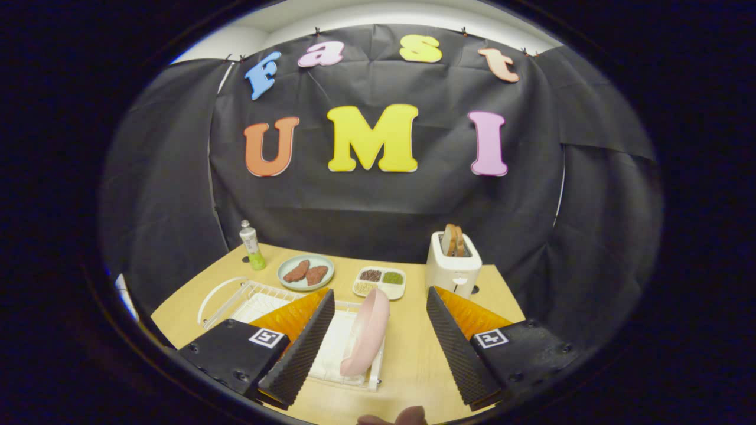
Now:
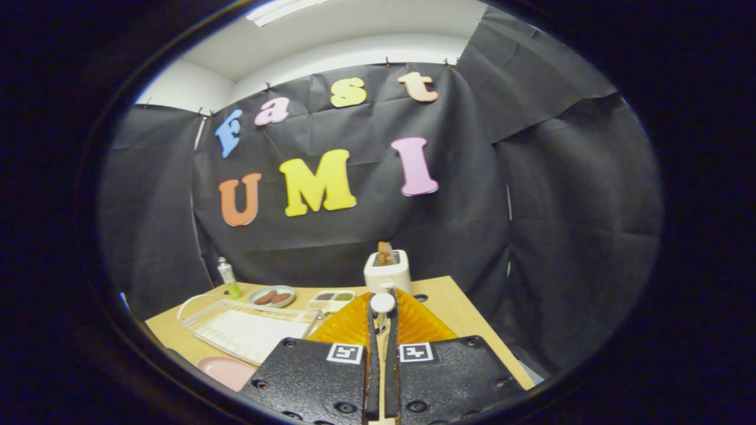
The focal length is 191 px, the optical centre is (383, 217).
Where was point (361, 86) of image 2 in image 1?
[436, 46]
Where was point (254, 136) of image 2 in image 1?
[295, 77]
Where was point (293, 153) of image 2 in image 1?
[346, 99]
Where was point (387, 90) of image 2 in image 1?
[464, 57]
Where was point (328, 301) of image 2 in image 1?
[377, 282]
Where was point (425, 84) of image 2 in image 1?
[506, 64]
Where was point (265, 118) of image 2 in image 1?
[312, 60]
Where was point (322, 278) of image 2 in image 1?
[361, 247]
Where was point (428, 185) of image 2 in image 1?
[498, 168]
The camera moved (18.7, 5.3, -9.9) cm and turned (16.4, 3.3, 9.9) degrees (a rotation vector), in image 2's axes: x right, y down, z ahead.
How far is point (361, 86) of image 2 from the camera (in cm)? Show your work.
Same point in image 1: (436, 46)
Lens distortion: too large to triangulate
Depth: about 79.8 cm
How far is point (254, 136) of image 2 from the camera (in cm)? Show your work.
Same point in image 1: (295, 77)
Lens distortion: too large to triangulate
Depth: about 78.5 cm
